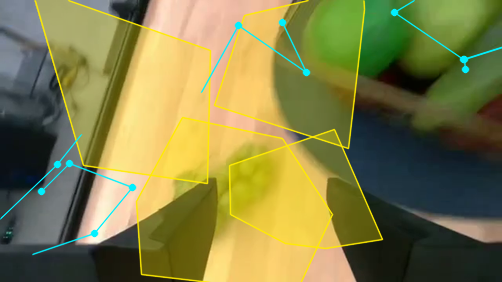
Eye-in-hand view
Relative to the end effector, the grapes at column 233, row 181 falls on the left.
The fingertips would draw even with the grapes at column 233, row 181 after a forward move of 15 cm.
